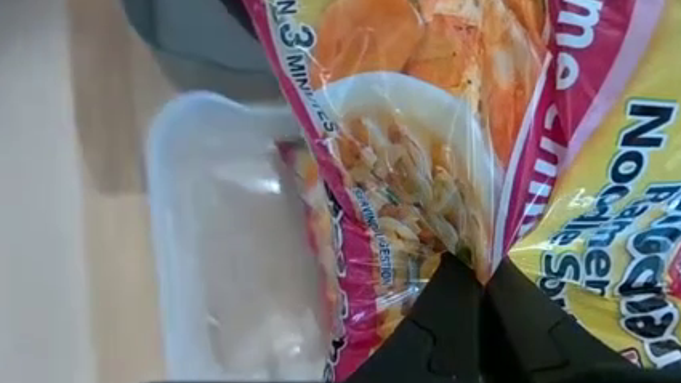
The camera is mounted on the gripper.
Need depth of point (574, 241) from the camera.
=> I'd estimate 10.6 centimeters.
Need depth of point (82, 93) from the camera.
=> I'd estimate 27.7 centimeters.
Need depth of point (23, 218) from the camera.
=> I'd estimate 26.5 centimeters.
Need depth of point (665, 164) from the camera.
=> I'd estimate 9.6 centimeters.
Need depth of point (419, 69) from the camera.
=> I'd estimate 9.1 centimeters.
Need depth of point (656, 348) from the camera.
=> I'd estimate 11.1 centimeters.
